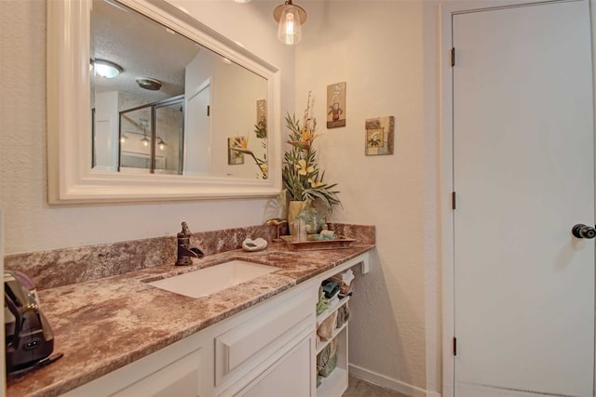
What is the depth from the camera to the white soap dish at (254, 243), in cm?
148.5
